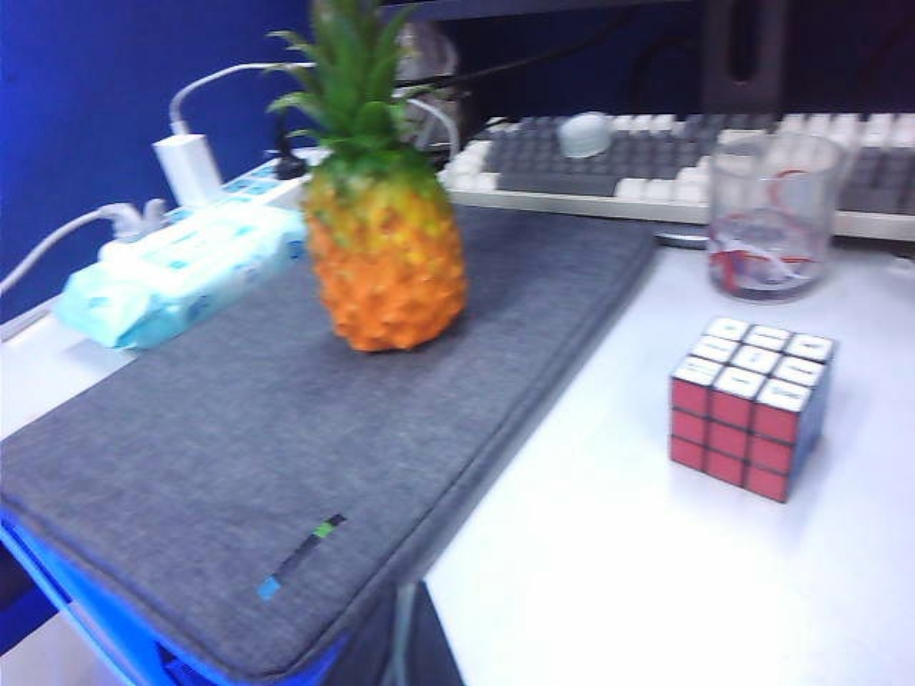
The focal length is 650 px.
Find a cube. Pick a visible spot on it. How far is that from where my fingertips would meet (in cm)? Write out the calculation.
Where the fingertips would meet: at (405, 593), depth ≈ 9.6 cm
Cube: at (751, 385), depth ≈ 28.9 cm
Ahead = object depth - fingertip depth = 28.9 - 9.6 = 19.3 cm
Right of the fingertips ≈ 13.5 cm
Down from the fingertips ≈ -1.8 cm
Distance = sqrt(ahead^2 + right^2 + down^2) = sqrt(19.3^2 + 13.5^2 + (-1.8)^2) = 23.6 cm
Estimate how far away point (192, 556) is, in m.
0.299
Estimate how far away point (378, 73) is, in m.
0.361
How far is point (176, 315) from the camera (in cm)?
49.6
